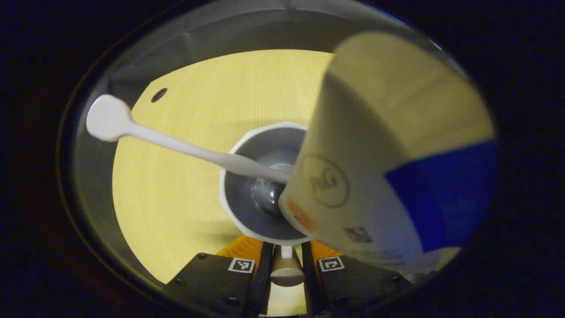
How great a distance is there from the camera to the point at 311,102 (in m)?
0.195

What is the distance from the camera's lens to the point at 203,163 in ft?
0.528

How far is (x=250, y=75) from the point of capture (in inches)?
8.28

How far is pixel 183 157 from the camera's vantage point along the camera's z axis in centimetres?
16.1

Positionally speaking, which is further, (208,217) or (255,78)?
(255,78)

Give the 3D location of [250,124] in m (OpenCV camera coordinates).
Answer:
(-0.044, -0.057, 0.178)

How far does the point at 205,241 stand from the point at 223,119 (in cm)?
19.2

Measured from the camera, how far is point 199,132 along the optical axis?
6.78 inches

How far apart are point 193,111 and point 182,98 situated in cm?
6.9

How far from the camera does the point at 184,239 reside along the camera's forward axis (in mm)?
133

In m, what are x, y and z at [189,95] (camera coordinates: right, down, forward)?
(-0.179, -0.146, 0.197)

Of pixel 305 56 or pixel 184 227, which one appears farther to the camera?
pixel 305 56

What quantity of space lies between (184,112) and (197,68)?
0.188 meters

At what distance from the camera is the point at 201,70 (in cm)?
22.5

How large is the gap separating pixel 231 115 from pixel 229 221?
15.9 cm

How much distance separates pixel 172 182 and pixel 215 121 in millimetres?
116

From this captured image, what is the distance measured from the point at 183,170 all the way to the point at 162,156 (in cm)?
5.9

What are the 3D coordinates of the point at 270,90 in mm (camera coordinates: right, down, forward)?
(-20, -129, 197)

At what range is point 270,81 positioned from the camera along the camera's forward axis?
20.5 centimetres

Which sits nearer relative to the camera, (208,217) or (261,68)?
(208,217)

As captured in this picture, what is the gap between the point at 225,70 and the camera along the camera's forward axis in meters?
0.219
